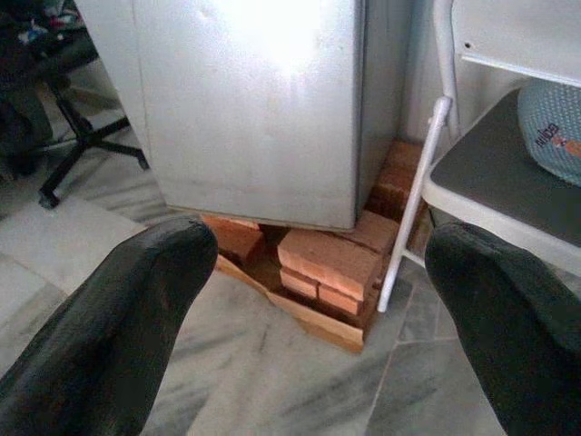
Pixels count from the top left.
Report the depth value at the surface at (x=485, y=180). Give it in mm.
The camera is 552 mm from the surface at (x=485, y=180).

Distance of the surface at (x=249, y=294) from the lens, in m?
The depth is 0.906 m.

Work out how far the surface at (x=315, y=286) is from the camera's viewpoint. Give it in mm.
About 778 mm.

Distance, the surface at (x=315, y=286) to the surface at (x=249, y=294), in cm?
It comes to 20.6 cm.

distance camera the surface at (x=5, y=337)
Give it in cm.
Its depth is about 88.0 cm.

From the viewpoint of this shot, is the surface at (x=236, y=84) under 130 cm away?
Yes

